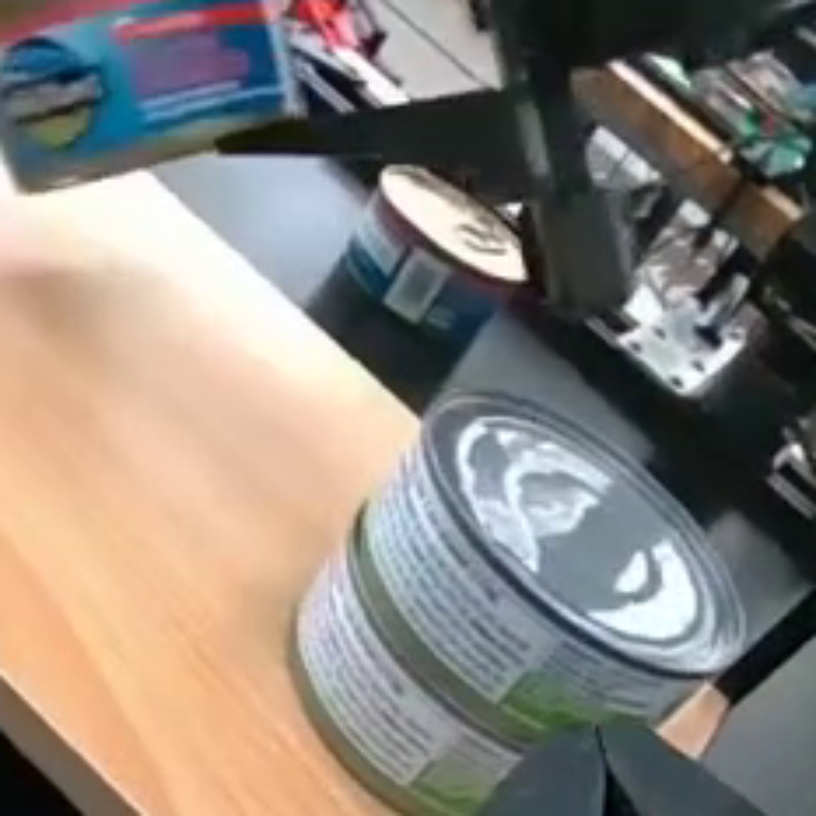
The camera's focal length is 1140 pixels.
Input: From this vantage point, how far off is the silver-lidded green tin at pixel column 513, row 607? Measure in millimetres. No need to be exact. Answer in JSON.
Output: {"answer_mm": 219}
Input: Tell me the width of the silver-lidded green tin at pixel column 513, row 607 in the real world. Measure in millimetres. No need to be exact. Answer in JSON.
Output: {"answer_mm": 76}
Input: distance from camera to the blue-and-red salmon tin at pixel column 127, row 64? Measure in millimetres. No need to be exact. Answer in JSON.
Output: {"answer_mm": 271}
